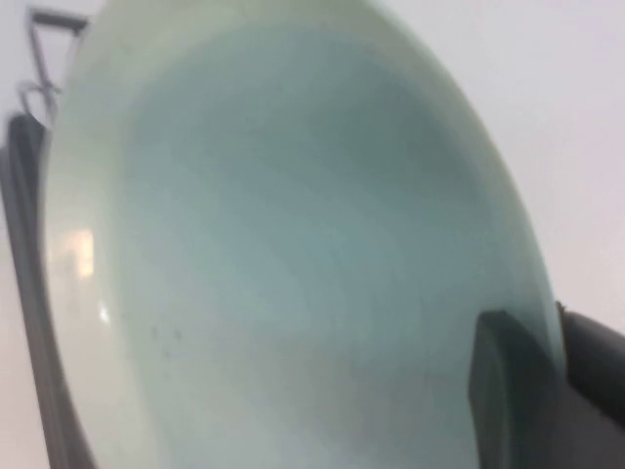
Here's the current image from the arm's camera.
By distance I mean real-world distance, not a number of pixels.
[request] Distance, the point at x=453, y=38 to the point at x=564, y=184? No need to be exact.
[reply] 170 mm.
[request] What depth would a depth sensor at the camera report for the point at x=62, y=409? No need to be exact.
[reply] 355 mm.
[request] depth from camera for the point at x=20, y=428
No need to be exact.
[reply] 355 mm.
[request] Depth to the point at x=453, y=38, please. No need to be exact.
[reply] 558 mm.
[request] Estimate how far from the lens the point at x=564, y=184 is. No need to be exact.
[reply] 516 mm.
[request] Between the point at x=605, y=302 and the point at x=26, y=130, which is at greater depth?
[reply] The point at x=605, y=302.
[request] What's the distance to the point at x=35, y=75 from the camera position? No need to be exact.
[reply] 479 mm.
